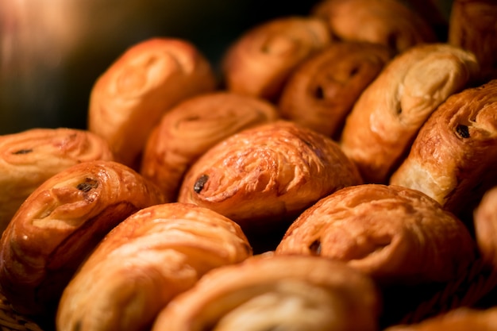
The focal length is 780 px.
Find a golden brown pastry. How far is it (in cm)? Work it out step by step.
Pixel: (383, 235)
Endpoints: (294, 222), (475, 249)
Apparent size = √((475 - 294)² + (249 - 222)²) = 183 px
Physical size ≈ 8.3 cm
Depth = focal length · physical size / apparent size = 780 · 8.3 / 183 = 35.4 cm
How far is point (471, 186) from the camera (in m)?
0.401
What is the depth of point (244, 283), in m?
0.313
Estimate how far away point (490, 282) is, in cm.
33.8
